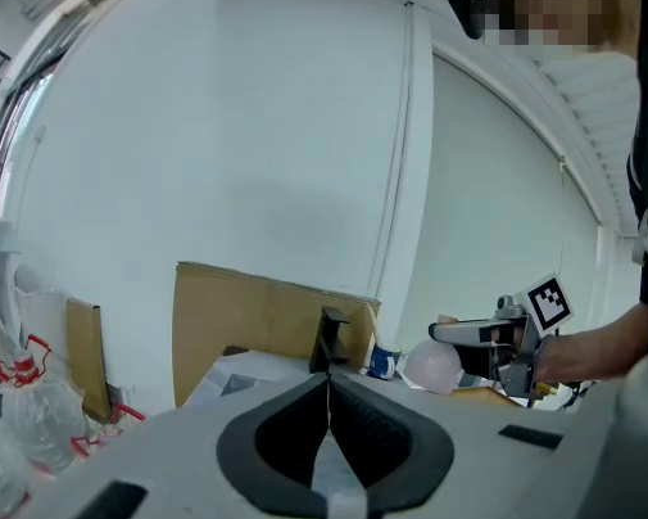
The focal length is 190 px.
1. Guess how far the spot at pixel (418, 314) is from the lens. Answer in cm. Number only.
84.7
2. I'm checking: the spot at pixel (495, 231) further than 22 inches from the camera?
Yes
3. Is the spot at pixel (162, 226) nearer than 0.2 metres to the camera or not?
No
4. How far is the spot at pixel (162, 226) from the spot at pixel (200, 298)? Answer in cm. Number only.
26.8
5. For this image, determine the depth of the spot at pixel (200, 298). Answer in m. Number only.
0.505
